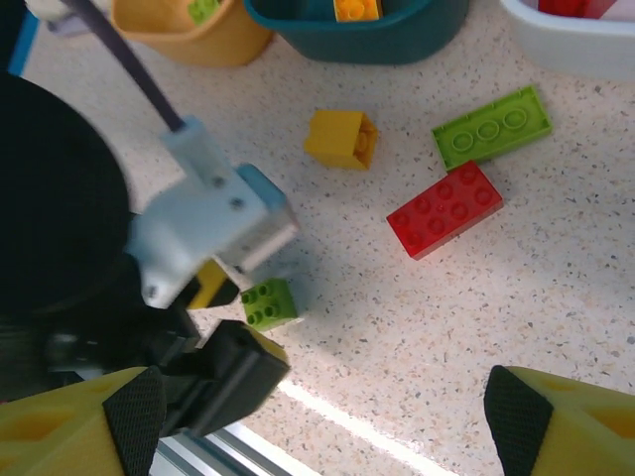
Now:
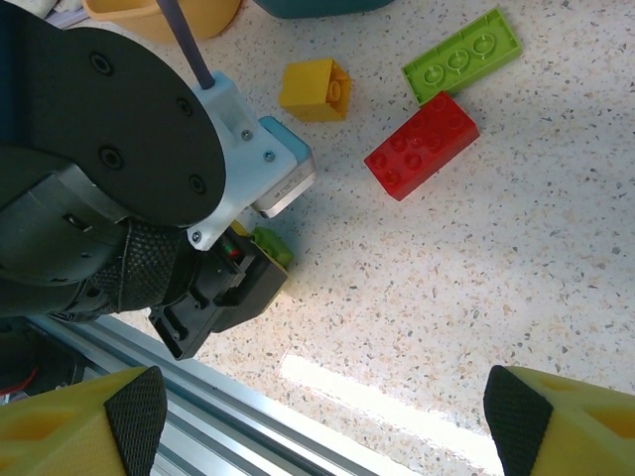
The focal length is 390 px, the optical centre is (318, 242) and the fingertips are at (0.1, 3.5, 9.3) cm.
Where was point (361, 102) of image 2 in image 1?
[386, 155]
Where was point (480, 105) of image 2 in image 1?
[506, 176]
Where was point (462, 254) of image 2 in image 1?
[477, 322]
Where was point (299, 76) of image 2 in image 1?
[327, 124]
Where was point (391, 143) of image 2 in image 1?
[415, 204]
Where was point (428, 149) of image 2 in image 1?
[452, 216]
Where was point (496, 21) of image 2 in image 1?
[529, 97]
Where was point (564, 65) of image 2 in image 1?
[591, 149]
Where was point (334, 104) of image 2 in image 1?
[359, 155]
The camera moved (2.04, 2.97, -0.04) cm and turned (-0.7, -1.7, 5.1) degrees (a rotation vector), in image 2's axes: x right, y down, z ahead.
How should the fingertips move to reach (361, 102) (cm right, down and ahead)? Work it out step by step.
Match in image 1: (386, 155)
Lens distortion: small
With the camera's turn undone = (386, 155) rotated by (0.7, 1.7, -5.1) degrees = (390, 143)
Shift in y = 143 - 102 = 41 px
Pixels from centre = 143 - 242 = -99 px
Depth = (focal length · move down - pixels from centre · move ahead) / shift = (390 · 2.97 - (-99) · (-0.04)) / 41 = (1158.3 - 3.96) / 41 = 1154.34 / 41 = 28.2 cm
Right of the camera = (x - centre x) · depth / focal length = (361 - 318) · 28.2 / 390 = 3.1 cm
Down from the camera = (y - centre y) · depth / focal length = (102 - 242) · 28.2 / 390 = -10.1 cm
Offset = (right, down, depth) - fingertips = (3.1, -10.1, 28.2) - (0.1, 3.5, 9.3) = (3.0, -13.6, 18.9) cm
If I closed now, would that point be between the fingertips? no
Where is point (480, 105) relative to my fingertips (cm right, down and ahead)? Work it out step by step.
Match in image 1: (506, 176)
Lens distortion: small
With the camera's turn undone = (506, 176) rotated by (0.7, 1.7, -5.1) degrees = (514, 153)
Shift in y = 153 - 105 = 48 px
Pixels from centre = 153 - 242 = -89 px
Depth = (focal length · move down - pixels from centre · move ahead) / shift = (390 · 2.97 - (-89) · (-0.04)) / 48 = (1158.3 - 3.56) / 48 = 1154.74 / 48 = 24.1 cm
Right of the camera = (x - centre x) · depth / focal length = (480 - 318) · 24.1 / 390 = 10.0 cm
Down from the camera = (y - centre y) · depth / focal length = (105 - 242) · 24.1 / 390 = -8.5 cm
Offset = (right, down, depth) - fingertips = (10.0, -8.5, 24.1) - (0.1, 3.5, 9.3) = (9.9, -12.0, 14.8) cm
If I closed now, would that point be between the fingertips? no
